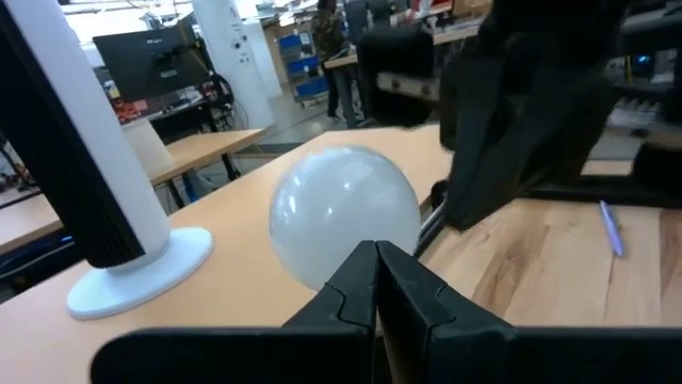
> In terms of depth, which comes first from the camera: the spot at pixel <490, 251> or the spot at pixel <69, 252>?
the spot at pixel <490, 251>
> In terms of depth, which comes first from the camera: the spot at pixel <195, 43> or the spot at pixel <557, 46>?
the spot at pixel <557, 46>
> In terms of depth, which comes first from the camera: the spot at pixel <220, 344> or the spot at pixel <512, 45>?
the spot at pixel <220, 344>
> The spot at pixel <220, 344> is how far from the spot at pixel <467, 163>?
13.7 centimeters
